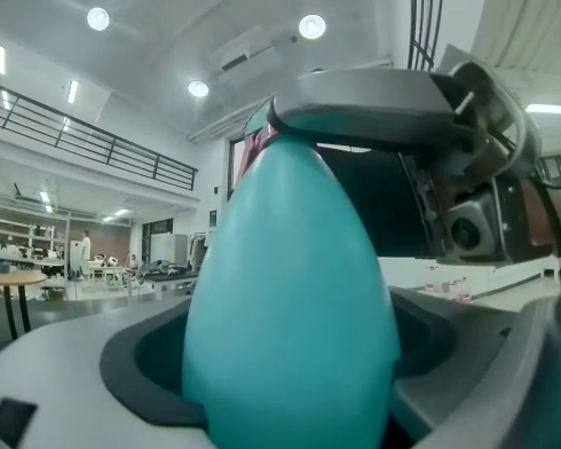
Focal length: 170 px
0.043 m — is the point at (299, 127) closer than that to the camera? no
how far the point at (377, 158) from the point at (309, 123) 0.052 m
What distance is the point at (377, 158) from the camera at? 0.092 m
